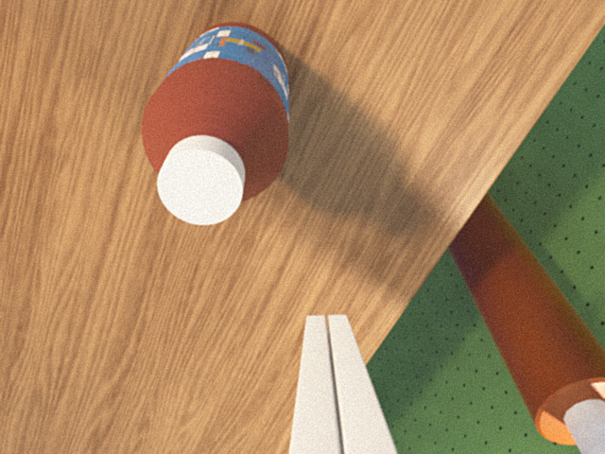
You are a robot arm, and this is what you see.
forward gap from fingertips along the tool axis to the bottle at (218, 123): 6.7 cm
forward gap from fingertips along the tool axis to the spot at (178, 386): 20.0 cm
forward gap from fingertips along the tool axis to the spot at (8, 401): 20.2 cm
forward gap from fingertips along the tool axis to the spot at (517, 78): 19.5 cm
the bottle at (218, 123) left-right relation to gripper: Left
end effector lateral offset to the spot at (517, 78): Right 13.4 cm
